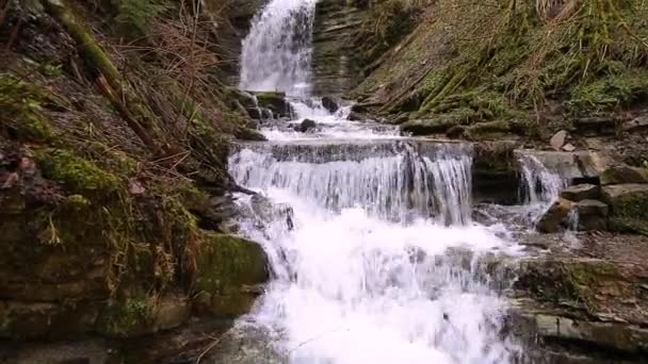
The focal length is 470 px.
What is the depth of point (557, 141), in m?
7.24
